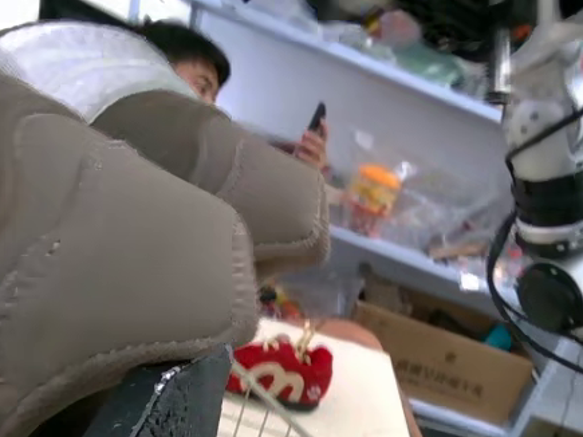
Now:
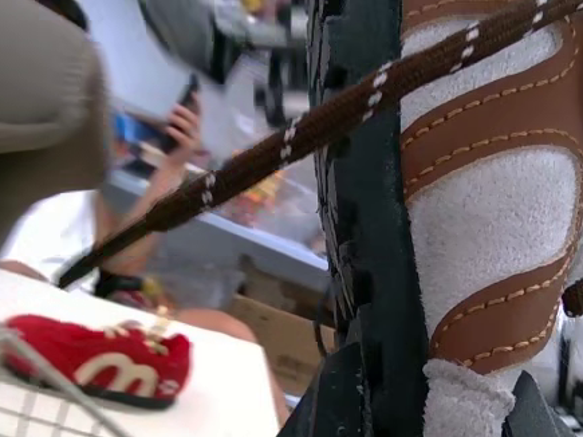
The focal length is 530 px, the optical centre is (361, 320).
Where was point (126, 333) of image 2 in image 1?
[279, 346]
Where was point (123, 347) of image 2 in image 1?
[277, 359]
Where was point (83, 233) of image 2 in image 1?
hidden
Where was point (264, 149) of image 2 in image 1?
moved
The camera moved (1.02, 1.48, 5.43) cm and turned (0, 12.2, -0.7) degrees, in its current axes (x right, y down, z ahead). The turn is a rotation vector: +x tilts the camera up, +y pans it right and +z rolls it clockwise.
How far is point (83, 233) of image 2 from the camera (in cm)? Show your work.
In image 1: hidden, so can't triangulate
Depth by eye: about 95.1 cm
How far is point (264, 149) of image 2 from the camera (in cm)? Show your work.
In image 1: it moved, so can't triangulate
Depth by eye: about 8.4 cm
